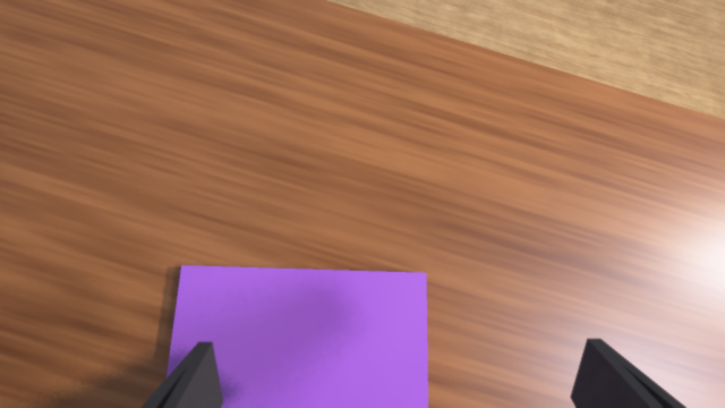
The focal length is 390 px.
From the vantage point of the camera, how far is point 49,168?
151 millimetres

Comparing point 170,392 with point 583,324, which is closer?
point 170,392

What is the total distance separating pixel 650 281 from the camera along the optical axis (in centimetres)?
15.9

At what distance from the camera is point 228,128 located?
161 millimetres

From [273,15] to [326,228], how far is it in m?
0.10

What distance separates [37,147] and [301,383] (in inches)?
5.44

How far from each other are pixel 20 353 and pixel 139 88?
107 millimetres

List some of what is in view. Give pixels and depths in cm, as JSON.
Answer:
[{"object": "tile", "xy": [307, 336], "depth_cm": 14.0}]

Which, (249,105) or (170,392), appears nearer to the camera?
(170,392)

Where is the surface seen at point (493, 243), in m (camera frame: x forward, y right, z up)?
(0.158, 0.054, -0.016)

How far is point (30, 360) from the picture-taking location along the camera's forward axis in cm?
13.5

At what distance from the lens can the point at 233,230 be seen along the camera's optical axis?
0.15 m

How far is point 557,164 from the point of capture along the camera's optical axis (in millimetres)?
168

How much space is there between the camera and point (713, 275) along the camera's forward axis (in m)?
0.16

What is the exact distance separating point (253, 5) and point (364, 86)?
0.210ft

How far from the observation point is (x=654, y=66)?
1.32m

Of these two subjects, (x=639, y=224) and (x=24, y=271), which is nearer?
(x=24, y=271)

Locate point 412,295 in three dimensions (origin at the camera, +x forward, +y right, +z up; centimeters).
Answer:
(14.7, 1.9, -3.5)
